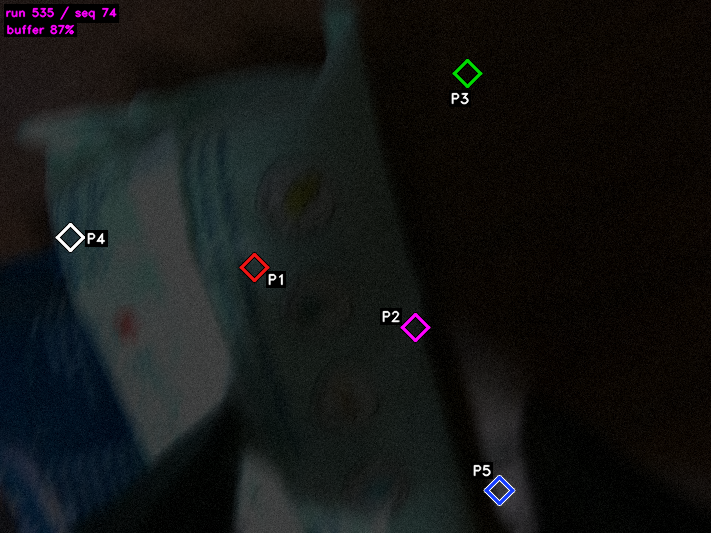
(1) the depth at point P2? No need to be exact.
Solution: 9 cm
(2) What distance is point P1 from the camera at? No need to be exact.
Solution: 8 cm
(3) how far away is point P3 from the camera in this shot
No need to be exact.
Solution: 9 cm
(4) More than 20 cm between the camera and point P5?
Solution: no
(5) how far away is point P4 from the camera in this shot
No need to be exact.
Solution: 10 cm
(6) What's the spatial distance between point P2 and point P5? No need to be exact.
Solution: 4 cm
